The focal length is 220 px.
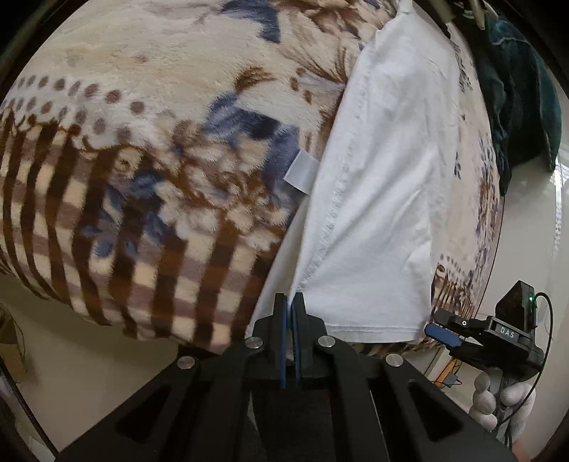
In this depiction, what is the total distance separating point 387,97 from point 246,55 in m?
0.153

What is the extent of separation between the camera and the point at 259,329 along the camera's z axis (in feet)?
0.314

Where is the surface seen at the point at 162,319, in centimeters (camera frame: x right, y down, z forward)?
(-8.1, 5.2, 12.1)

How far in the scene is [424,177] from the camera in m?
0.212

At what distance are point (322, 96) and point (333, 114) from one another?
0.017 meters

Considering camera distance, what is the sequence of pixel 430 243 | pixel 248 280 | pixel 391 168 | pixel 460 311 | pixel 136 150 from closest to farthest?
pixel 136 150 → pixel 248 280 → pixel 391 168 → pixel 430 243 → pixel 460 311

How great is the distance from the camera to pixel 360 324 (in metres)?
0.180

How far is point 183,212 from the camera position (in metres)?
0.120

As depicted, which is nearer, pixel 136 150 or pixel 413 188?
pixel 136 150

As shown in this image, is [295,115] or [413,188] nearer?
[295,115]

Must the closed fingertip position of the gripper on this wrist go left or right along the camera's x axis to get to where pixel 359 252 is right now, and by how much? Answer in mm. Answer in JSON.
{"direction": "right", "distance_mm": 62}

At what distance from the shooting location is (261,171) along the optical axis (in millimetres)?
137

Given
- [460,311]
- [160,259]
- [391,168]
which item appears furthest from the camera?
[460,311]

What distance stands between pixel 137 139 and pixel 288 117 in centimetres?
10.2

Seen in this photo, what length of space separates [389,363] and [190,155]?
5.64 inches

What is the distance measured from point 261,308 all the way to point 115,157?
5.58 inches

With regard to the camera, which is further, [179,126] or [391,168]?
[391,168]

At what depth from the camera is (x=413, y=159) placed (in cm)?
20.2

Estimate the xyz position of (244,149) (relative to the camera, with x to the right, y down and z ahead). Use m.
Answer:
(-0.026, -0.058, 0.129)

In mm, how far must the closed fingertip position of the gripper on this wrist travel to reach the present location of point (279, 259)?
31

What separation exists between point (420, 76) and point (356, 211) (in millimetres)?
247

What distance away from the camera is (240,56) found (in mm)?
108

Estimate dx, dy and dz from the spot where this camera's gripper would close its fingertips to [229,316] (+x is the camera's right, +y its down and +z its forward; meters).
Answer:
(-0.040, 0.019, 0.015)

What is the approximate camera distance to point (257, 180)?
137mm

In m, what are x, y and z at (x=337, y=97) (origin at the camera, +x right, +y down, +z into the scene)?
(0.043, -0.119, 0.149)

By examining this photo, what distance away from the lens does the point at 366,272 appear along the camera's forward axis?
0.186 m

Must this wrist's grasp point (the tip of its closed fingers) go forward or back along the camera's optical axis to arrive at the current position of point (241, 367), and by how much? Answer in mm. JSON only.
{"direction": "back", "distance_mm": 65}
